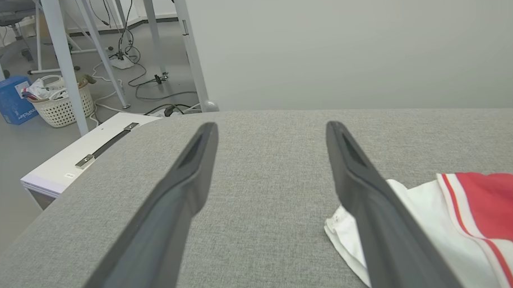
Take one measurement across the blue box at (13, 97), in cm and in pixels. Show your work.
True size ≈ 21.0 cm
Edge pixels: (5, 79), (25, 121)
Apparent size = √((25 − 5)² + (121 − 79)²) = 47 px
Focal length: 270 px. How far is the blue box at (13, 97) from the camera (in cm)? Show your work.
Distance = focal length × true size ÷ apparent size = 270 × 21.0 ÷ 47 = 120.6 cm
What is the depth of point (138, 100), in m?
1.375
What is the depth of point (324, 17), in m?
0.542
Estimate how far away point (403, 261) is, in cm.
5.6
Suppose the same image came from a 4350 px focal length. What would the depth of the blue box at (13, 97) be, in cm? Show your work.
Distance = focal length × true size ÷ apparent size = 4350 × 21.0 ÷ 47 = 1943.6 cm
